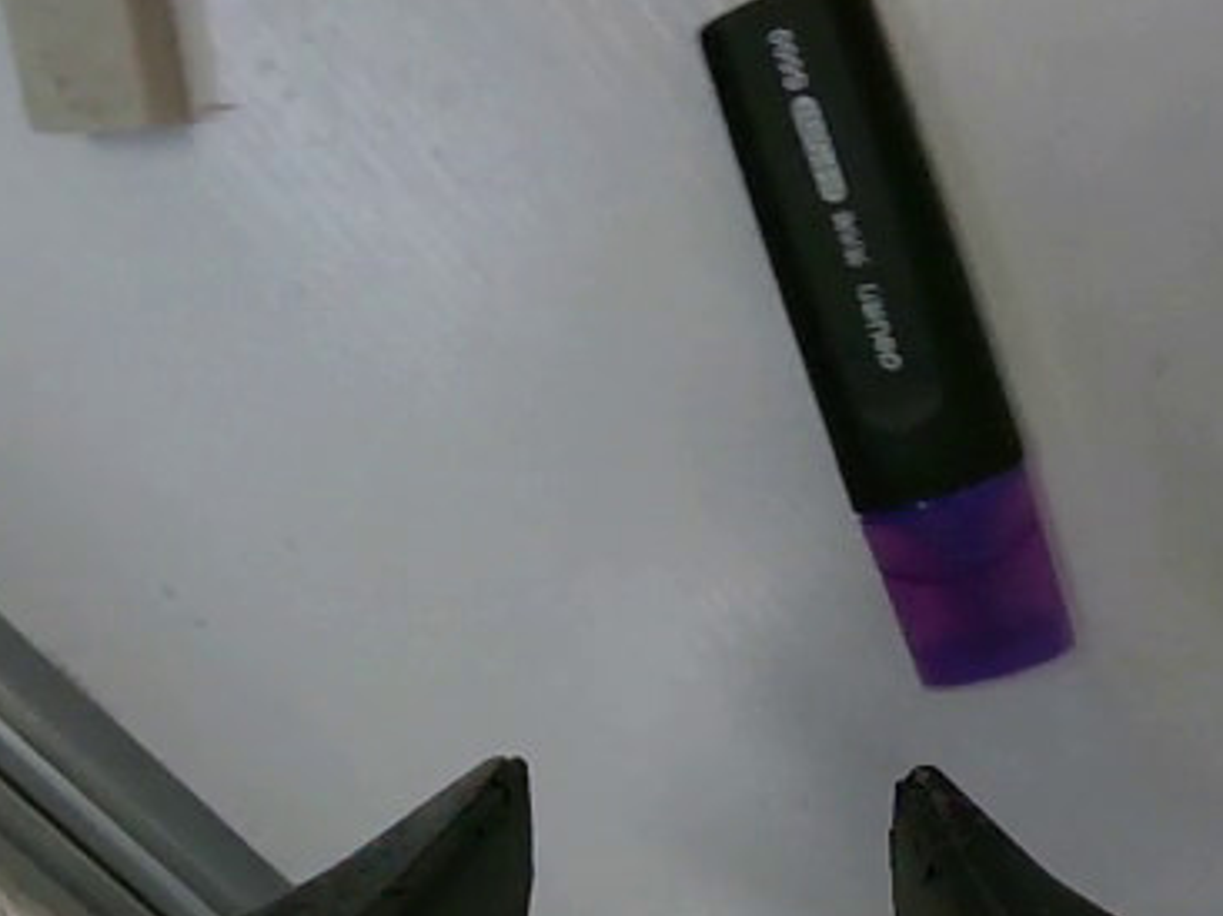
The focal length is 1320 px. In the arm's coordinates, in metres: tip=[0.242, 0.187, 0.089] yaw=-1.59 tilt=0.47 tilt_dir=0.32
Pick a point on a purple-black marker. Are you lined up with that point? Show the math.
Purple-black marker: at (813, 98)
Where the gripper would land: (802, 550)
Offset right in the picture ≈ 0.002 m
Offset up in the picture ≈ 0.071 m
Picture right, in the arm's axes = (cos(yaw), sin(yaw)) = (cos(-1.59), sin(-1.59)) = (-0.019, -1.000)
Picture up, in the arm's axes = (-sin(yaw), cos(yaw)) = (1.000, -0.019)
Move = offset right * picture right + offset up * picture up = 0.002 * (-0.019, -1.000) + 0.071 * (1.000, -0.019) = (0.071, -0.003) m
Target = tip + move = (0.242, 0.187) + (0.071, -0.003) = (0.313, 0.184) m
Length of the move = sqrt(0.071^2 + (-0.003)^2) = 0.071 m
Lined up (within 0.02 m)? 0.071 >= 0.02, so no
